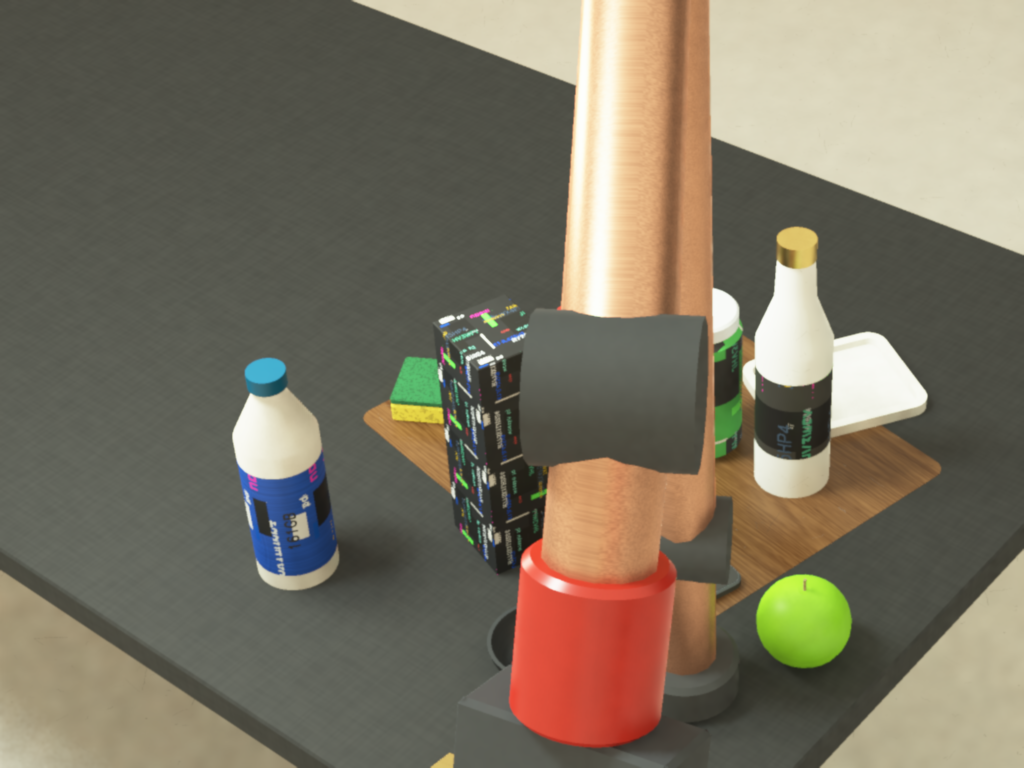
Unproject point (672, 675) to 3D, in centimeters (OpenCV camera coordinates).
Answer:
(11.4, 20.7, 150.1)

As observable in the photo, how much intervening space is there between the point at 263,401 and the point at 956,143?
2.10 metres

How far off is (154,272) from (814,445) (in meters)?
0.68

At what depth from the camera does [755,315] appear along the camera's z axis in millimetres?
1882

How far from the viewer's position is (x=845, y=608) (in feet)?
5.00

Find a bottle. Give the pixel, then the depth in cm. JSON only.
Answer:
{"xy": [793, 376], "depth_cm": 161.3}

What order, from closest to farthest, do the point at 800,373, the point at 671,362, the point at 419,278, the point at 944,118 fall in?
the point at 671,362 < the point at 800,373 < the point at 419,278 < the point at 944,118

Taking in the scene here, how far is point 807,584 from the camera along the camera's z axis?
152.5cm

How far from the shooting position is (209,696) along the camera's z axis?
157.8 centimetres

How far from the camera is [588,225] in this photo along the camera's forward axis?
0.82 meters

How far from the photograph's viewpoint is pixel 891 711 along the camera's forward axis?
2.47m

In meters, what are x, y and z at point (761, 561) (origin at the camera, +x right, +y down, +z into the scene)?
(0.193, 0.137, 1.636)

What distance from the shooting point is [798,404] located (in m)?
1.63

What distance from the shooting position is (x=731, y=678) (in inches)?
59.15

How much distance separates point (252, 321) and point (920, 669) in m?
1.02

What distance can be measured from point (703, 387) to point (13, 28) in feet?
5.75

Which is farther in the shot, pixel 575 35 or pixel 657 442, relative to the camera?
pixel 575 35

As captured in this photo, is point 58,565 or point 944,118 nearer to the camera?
point 58,565
